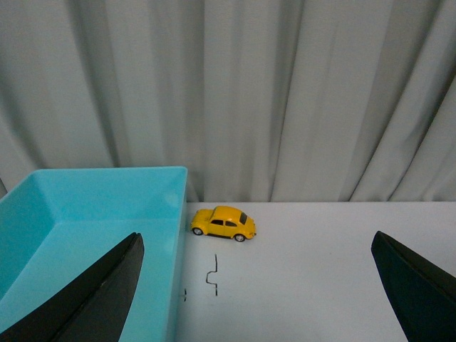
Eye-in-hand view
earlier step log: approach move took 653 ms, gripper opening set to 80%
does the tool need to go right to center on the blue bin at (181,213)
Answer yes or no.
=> No
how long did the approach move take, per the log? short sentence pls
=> The approach move took 653 ms.
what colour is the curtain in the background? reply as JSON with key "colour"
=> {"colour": "grey"}
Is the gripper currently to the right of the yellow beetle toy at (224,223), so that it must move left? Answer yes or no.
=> Yes
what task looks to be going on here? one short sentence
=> Probably picking up the toy car and putting it in the bin.
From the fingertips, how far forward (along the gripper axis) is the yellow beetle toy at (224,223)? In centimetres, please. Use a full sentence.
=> The yellow beetle toy at (224,223) lies ahead of the gripper tips, along the gripper axis, by 26.9 cm.
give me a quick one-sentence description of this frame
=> A wrist-camera view of a white tabletop with a light blue bin on the left, a small yellow toy car near the back edge, a grey curtain behind, and dark gripper fingers at the bottom corners.
